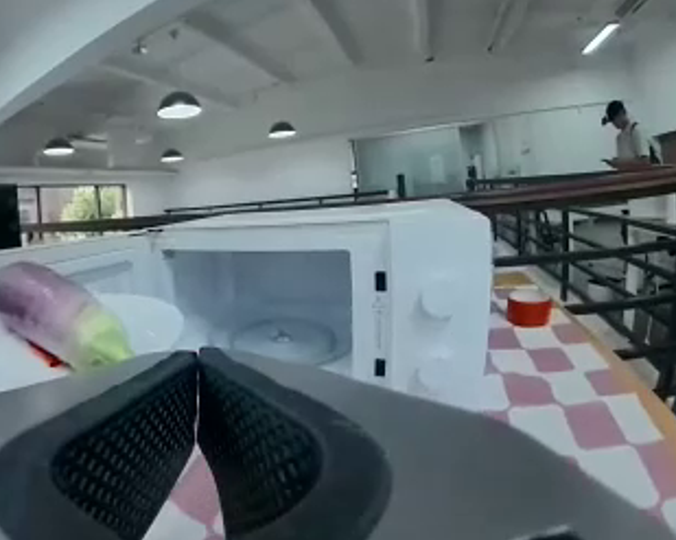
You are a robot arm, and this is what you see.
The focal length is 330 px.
Range to the microwave at pixel (x=436, y=278), in millimetres? Format: JSON
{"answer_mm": 350}

What's the z-distance of the spot at (x=206, y=175) from the camera, in millimetres? Format: JSON
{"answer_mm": 4987}

In terms of distance from the camera, does the spot at (x=154, y=447) exceed the spot at (x=438, y=239)? Format: JSON
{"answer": false}

please estimate depth for the spot at (x=123, y=475)
Use millimetres. Format: JSON
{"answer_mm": 68}

Using depth, how far is the spot at (x=445, y=136) from the spot at (x=254, y=447), in millimetres? Format: JSON
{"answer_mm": 5892}

How far off is the spot at (x=438, y=239) from the microwave at pixel (x=436, y=278), in millimetres? Format: JSON
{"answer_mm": 38}

Length of the straight line joining the spot at (x=206, y=175) and the spot at (x=75, y=62), in millimetres? Format: JSON
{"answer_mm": 3616}

